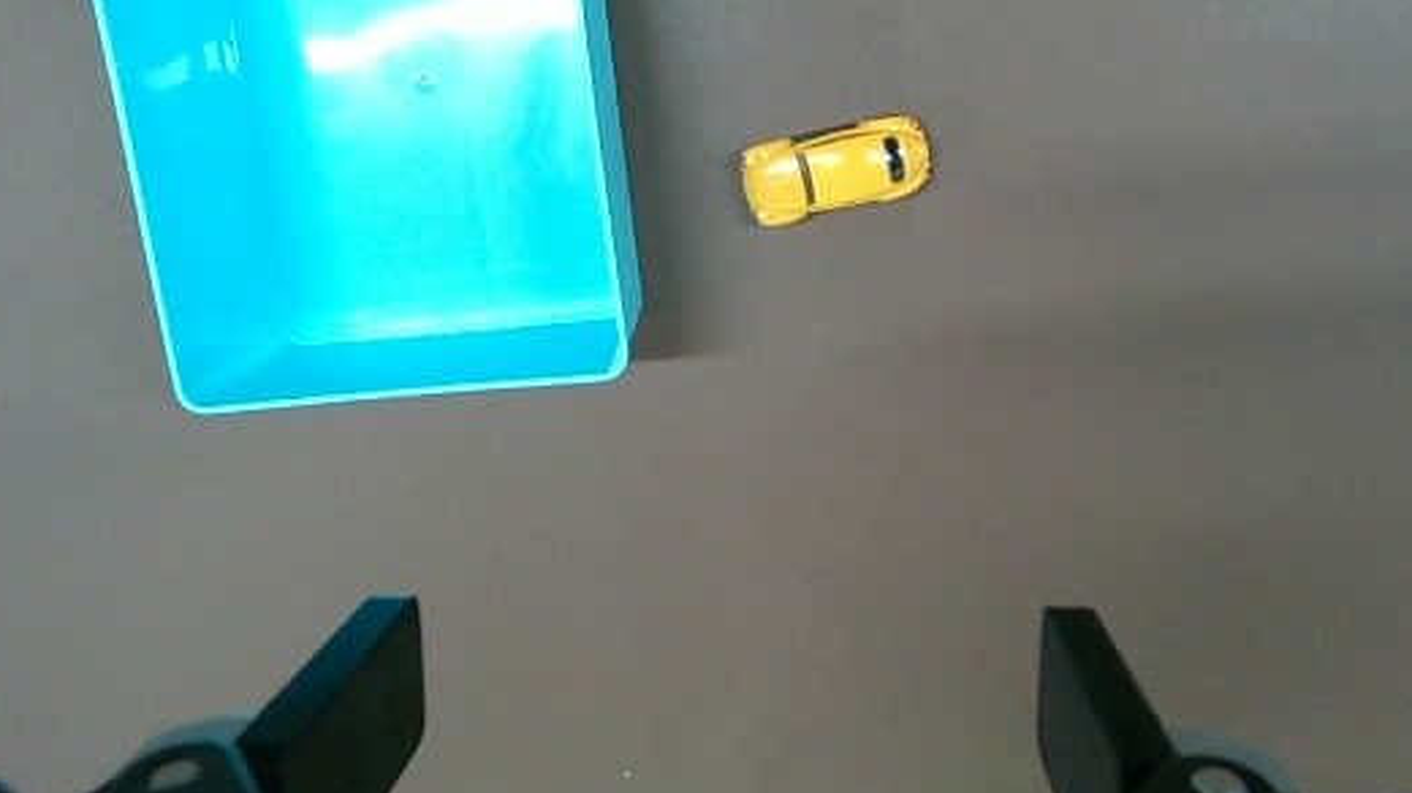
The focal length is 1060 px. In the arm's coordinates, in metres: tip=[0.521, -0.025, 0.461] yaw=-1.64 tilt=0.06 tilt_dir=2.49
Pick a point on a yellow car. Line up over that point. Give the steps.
Yellow car: pixel (872, 161)
Where the gripper would land: (809, 263)
Gap right in the image ≈ 0.038 m
Gap up in the image ≈ 0.061 m
Image right, in the arm's axes = (cos(yaw), sin(yaw)) = (cos(-1.64), sin(-1.64)) = (-0.069, -0.998)
Image up, in the arm's axes = (-sin(yaw), cos(yaw)) = (0.998, -0.069)
Move = gap right × image right + gap up × image up = 0.038 × (-0.069, -0.998) + 0.061 × (0.998, -0.069) = (0.058, -0.042) m
New position = tip + move = (0.521, -0.025) + (0.058, -0.042) = (0.579, -0.067) m
Distance to move = √(0.058² + (-0.042)²) = 0.072 m
Already lined up (within 0.02 m)? 0.072 ≥ 0.02, so no
